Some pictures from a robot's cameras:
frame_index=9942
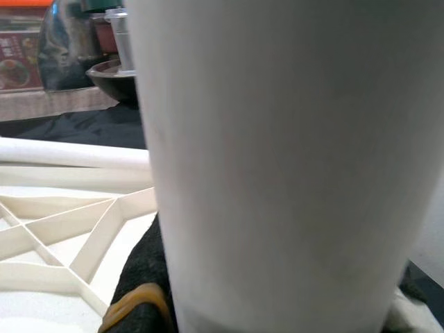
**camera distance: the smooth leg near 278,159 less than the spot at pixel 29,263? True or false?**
true

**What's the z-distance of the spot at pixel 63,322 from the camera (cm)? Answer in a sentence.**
It's about 20.3 cm away.

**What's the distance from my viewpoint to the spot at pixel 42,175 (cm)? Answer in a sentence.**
I'd say 35.9 cm.

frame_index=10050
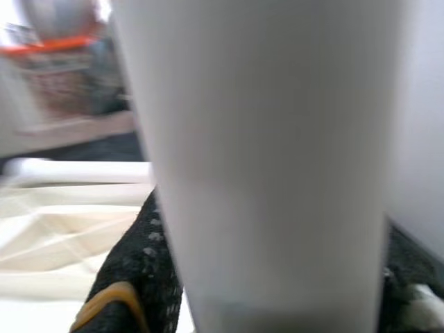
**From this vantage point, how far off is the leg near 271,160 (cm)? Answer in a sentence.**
It's about 4.9 cm away.

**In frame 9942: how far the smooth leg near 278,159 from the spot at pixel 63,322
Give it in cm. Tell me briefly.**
Straight line: 23.2 cm.

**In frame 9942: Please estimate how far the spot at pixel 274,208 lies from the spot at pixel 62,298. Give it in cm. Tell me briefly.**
Roughly 24.4 cm in a straight line.

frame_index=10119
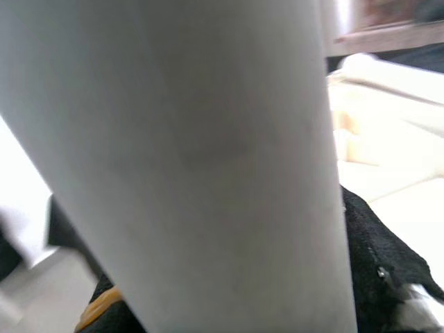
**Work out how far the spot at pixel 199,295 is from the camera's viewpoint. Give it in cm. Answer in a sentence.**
It's roughly 6.0 cm from the lens.

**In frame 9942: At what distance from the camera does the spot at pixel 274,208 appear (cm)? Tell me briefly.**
Estimated at 5.2 cm.

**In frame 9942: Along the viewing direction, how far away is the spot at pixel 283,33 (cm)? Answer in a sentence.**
The spot at pixel 283,33 sits about 4.1 cm away.

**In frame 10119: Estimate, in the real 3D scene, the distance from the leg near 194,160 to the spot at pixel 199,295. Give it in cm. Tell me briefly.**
About 3.2 cm apart.

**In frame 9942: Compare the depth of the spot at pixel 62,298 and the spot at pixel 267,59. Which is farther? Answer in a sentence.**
That would be the spot at pixel 62,298.

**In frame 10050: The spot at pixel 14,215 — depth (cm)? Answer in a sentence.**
It's 38.1 cm away.

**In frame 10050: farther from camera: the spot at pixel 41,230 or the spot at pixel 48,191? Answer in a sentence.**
The spot at pixel 48,191 is deeper.

